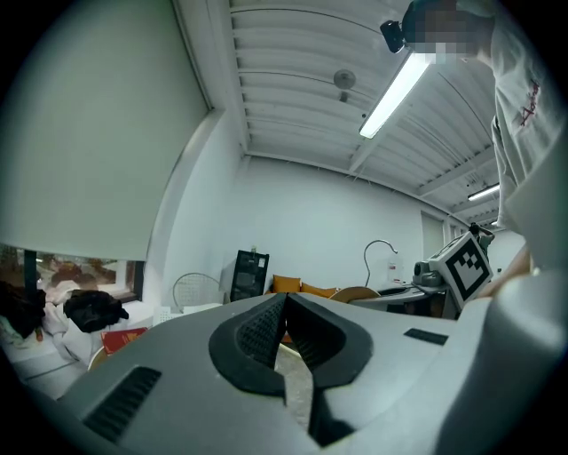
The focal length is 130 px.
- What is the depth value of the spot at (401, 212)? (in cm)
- Approximately 232.3 centimeters
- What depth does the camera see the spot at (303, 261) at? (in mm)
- Approximately 1970 millimeters
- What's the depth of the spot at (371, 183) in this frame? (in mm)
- Approximately 2390 millimeters
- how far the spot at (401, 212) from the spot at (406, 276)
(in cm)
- Approximately 132.0 centimeters
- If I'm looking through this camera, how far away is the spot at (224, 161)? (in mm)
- Approximately 1609 millimeters
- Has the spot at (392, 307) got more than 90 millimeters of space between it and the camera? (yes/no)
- Yes
